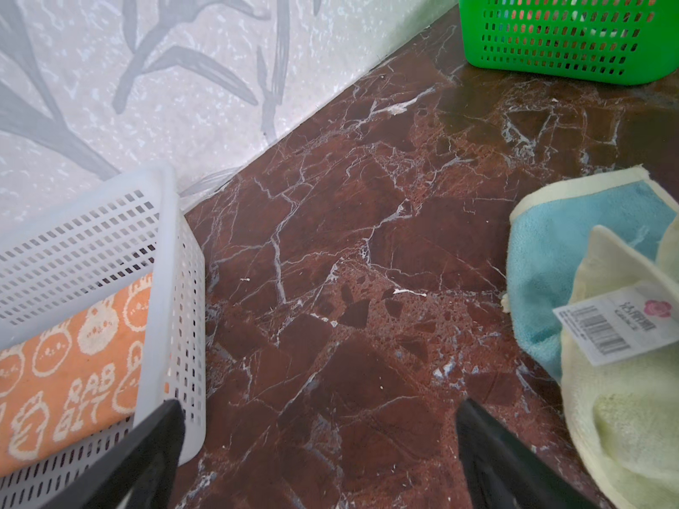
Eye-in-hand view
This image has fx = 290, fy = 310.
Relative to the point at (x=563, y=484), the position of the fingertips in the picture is higher.
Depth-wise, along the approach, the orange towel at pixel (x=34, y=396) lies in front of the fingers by 13.4 cm.
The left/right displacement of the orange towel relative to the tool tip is 27.8 cm to the left.
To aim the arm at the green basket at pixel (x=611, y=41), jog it 26.6 cm to the right and 13.2 cm up.
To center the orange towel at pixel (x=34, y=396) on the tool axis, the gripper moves 27.8 cm to the left and 15.5 cm down.
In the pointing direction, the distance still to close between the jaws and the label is 5.2 cm.
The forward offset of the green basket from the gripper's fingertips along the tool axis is 24.5 cm.
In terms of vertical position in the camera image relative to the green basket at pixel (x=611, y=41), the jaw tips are further down.
